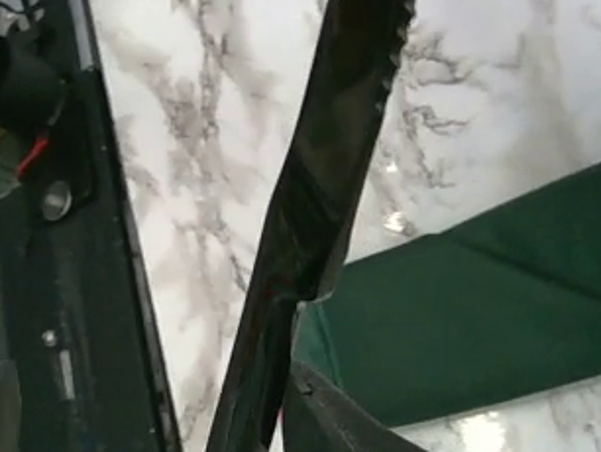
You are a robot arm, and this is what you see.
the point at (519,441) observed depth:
354 mm.
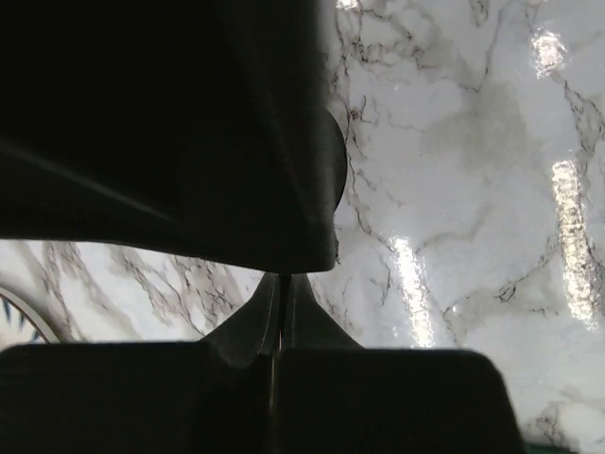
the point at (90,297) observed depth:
329 mm.
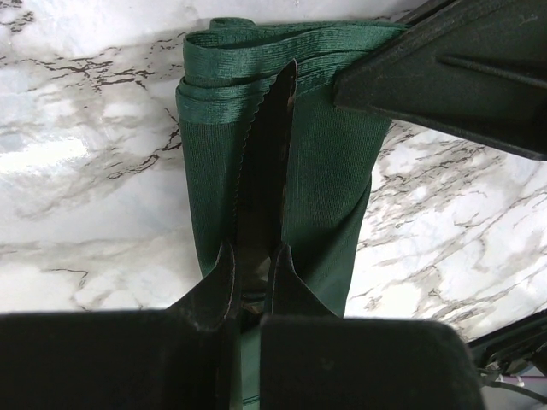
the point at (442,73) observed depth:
113 mm.
